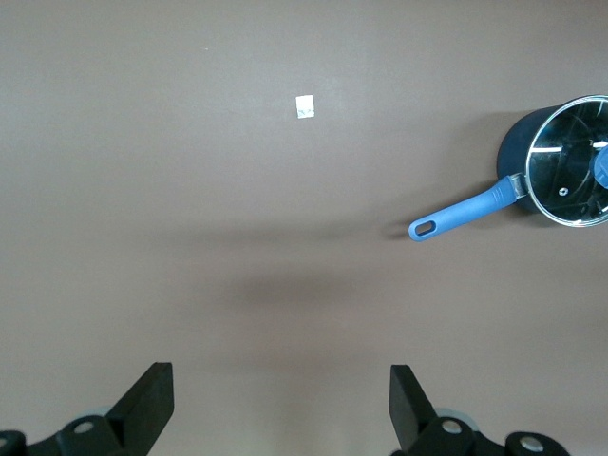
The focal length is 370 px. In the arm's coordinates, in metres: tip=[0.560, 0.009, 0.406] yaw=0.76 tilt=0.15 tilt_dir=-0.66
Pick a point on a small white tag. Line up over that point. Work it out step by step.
Small white tag: at (305, 106)
Where the gripper would land: (293, 210)
Error right in the picture ≈ 0.022 m
Error up in the picture ≈ 0.151 m
Picture right, in the arm's axes = (cos(yaw), sin(yaw)) = (cos(0.76), sin(0.76)) = (0.725, 0.689)
Picture up, in the arm's axes = (-sin(yaw), cos(yaw)) = (-0.689, 0.725)
Move = error right × picture right + error up × picture up = 0.022 × (0.725, 0.689) + 0.151 × (-0.689, 0.725) = (-0.088, 0.125) m
Target = tip + move = (0.560, 0.009) + (-0.088, 0.125) = (0.472, 0.134) m
Distance to move = √((-0.088)² + 0.125²) = 0.153 m
Lined up before moving (within 0.02 m)? 0.153 ≥ 0.02, so no
